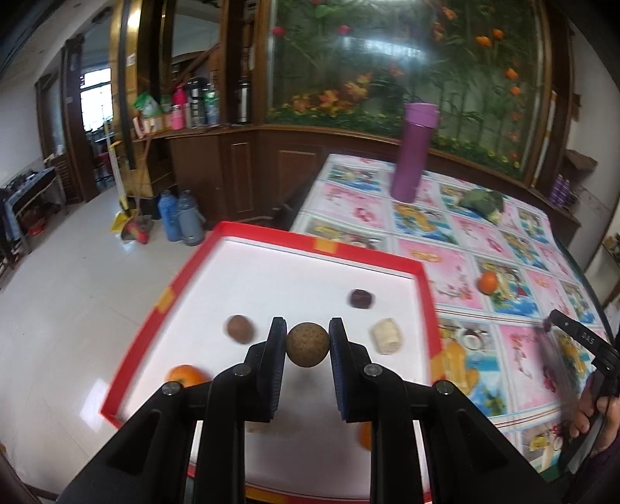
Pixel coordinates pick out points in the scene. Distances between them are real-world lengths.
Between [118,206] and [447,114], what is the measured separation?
3.12m

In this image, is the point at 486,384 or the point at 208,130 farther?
the point at 208,130

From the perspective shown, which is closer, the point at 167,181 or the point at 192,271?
the point at 192,271

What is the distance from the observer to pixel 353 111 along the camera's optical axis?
3.829 feet

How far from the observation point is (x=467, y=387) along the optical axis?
0.18 meters

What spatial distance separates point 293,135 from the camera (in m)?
1.26

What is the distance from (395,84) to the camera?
1003mm

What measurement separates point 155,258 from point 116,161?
1.01m

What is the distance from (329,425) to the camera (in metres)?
0.15

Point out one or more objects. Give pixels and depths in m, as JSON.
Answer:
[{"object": "red-rimmed tray", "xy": [372, 258], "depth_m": 0.287}, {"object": "dark date", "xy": [361, 299], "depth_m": 0.240}, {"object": "orange", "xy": [184, 376], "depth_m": 0.140}, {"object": "green vegetable", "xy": [482, 201], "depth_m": 0.466}, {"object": "pale chunk", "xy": [386, 335], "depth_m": 0.200}, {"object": "round brown fruit", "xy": [308, 344], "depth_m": 0.109}]

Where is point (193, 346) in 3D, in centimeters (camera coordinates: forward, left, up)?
(19.1, 10.4, -7.6)

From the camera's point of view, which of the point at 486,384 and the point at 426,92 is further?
the point at 426,92

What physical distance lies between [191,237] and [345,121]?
48.96 inches

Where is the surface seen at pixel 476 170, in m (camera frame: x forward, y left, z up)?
(1.082, -1.002, 0.549)

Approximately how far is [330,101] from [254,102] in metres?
0.46

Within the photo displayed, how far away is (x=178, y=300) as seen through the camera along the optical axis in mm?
217

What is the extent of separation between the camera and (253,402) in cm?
6.9

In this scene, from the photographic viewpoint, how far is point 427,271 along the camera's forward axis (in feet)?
1.02
